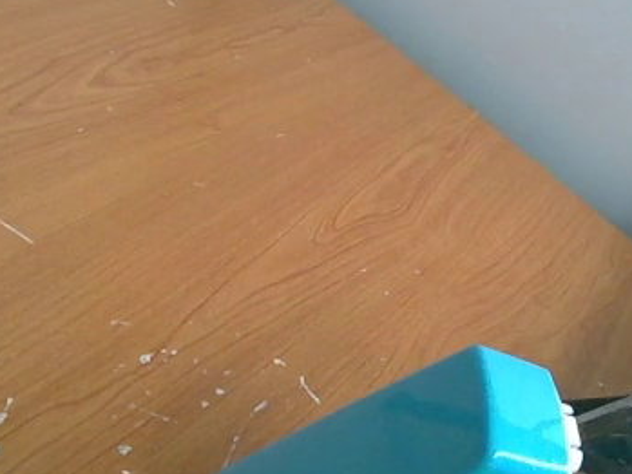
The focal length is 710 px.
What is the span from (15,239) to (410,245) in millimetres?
285

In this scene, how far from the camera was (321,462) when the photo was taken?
0.218m

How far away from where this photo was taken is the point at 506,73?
75.7 centimetres

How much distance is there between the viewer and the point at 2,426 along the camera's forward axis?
0.319 m

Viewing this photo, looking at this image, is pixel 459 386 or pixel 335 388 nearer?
pixel 459 386

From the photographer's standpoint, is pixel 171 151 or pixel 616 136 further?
pixel 616 136

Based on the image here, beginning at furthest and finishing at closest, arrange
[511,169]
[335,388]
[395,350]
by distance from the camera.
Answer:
1. [511,169]
2. [395,350]
3. [335,388]

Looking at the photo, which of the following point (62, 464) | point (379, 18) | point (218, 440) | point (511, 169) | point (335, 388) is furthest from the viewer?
point (379, 18)

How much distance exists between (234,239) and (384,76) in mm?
314

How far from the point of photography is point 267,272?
0.461 metres

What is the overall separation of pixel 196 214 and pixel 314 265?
8.6 cm

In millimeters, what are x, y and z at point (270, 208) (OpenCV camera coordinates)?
(-32, -19, 506)

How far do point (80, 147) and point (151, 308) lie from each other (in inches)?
5.17

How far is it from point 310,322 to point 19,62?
0.271m

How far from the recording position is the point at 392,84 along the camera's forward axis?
0.707 metres

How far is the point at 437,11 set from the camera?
777 millimetres

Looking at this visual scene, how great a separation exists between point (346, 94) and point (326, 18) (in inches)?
4.88

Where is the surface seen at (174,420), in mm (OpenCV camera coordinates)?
(-73, 95, 359)

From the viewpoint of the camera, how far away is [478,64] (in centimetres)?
77.0

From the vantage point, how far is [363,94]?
26.34 inches

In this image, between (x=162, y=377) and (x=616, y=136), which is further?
(x=616, y=136)

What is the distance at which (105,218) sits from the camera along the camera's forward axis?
17.10 inches

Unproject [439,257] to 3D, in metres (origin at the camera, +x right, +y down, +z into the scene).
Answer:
(0.095, 0.017, 0.551)
